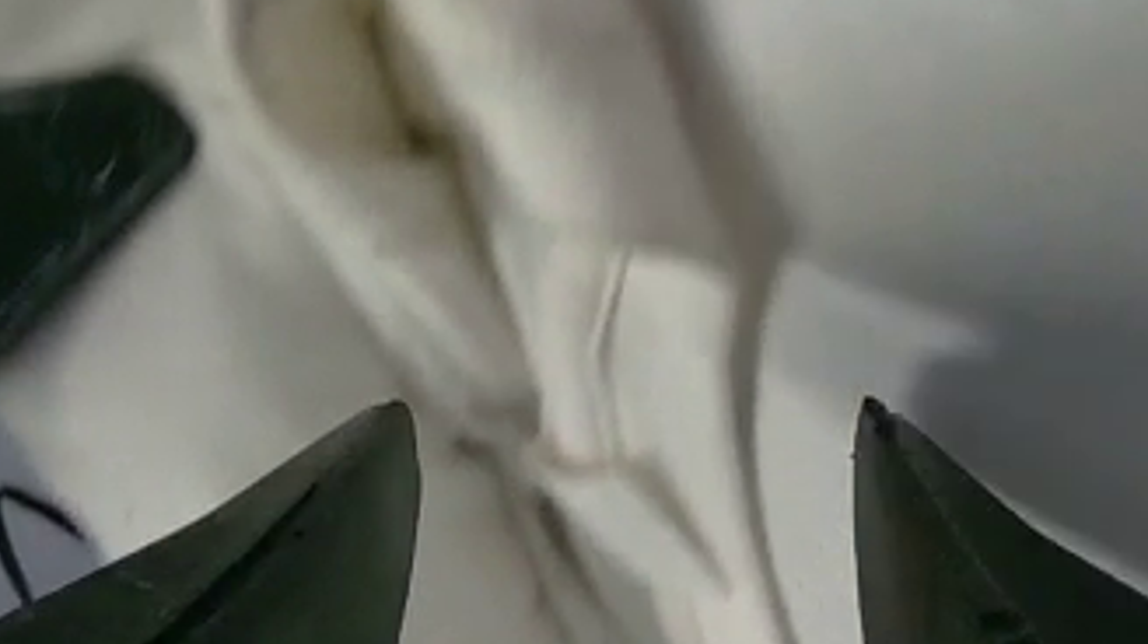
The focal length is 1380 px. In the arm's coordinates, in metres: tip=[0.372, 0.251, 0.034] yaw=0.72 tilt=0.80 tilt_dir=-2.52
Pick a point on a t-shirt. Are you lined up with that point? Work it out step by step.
T-shirt: pixel (481, 103)
Going straight down, the gripper lands at: (729, 361)
Offset right in the image: about -0.024 m
Offset up in the image: about 0.030 m
Image right, in the arm's axes = (cos(yaw), sin(yaw)) = (cos(0.72), sin(0.72)) = (0.752, 0.659)
Image up, in the arm's axes = (-sin(yaw), cos(yaw)) = (-0.659, 0.752)
Move = offset right * image right + offset up * image up = -0.024 * (0.752, 0.659) + 0.030 * (-0.659, 0.752) = (-0.038, 0.007) m
Goal = tip + move = (0.372, 0.251) + (-0.038, 0.007) = (0.334, 0.258) m
Length of the move = sqrt((-0.038)^2 + 0.007^2) = 0.039 m
Lined up (within 0.02 m)? 0.039 >= 0.02, so no
